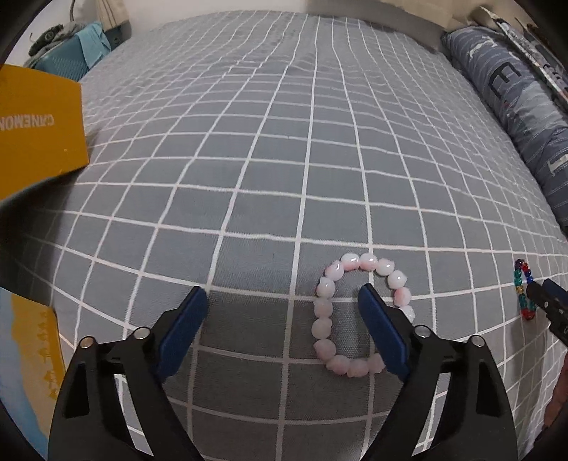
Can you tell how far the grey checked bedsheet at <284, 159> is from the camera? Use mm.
179 millimeters
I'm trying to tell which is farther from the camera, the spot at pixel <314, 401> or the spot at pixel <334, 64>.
the spot at pixel <334, 64>
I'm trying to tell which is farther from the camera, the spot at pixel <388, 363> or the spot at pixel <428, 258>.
the spot at pixel <428, 258>
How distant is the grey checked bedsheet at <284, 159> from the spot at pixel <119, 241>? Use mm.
150 millimeters
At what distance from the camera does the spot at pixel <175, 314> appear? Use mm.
80 millimeters
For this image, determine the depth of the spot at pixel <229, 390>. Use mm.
92 millimeters
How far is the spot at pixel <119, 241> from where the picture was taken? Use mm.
131 millimeters
